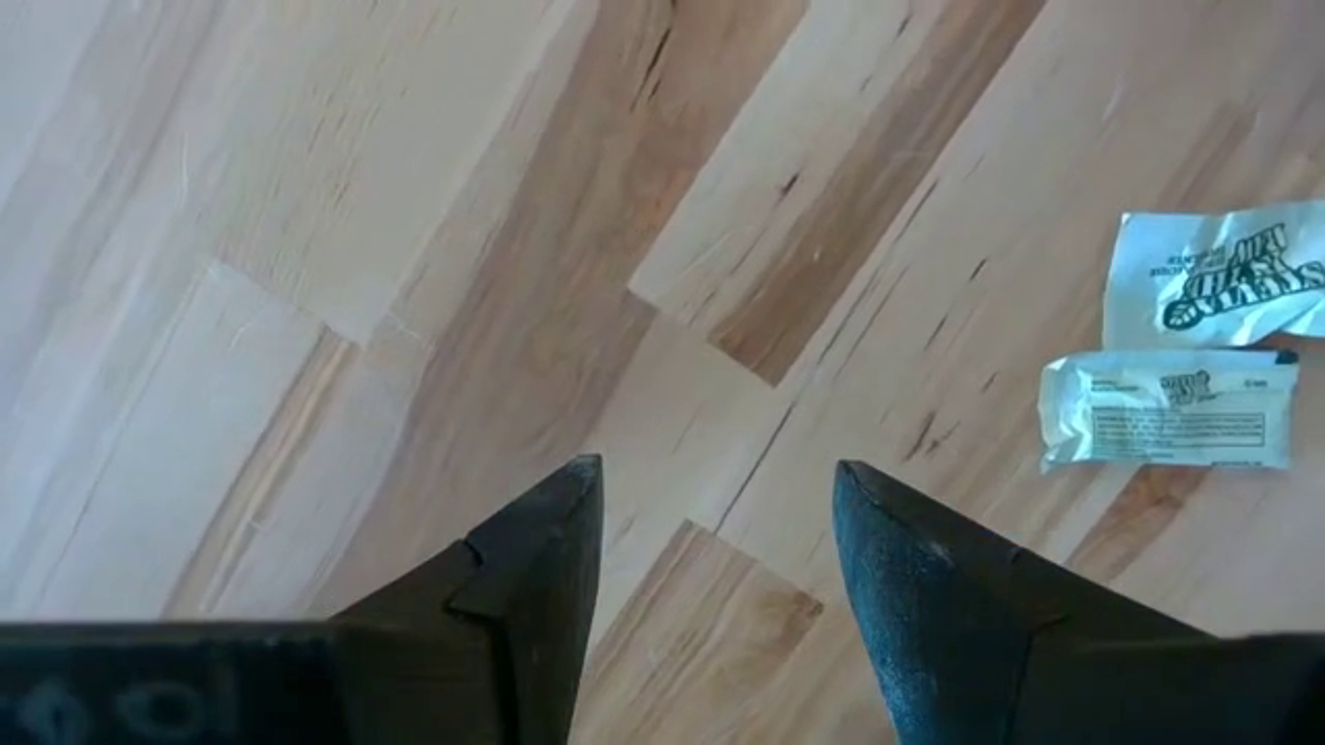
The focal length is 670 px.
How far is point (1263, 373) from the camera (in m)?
0.160
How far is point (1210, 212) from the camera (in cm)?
15.8
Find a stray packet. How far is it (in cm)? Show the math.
Location: (1185, 406)
Endpoints: (1168, 350), (1169, 462)
Size in pixels = √((1169 − 1168)² + (462 − 350)²) = 112 px
True size ≈ 2.7 cm
Depth = focal length × true size / size in pixels = 670 × 2.7 / 112 = 16.2 cm
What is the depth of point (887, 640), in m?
0.087
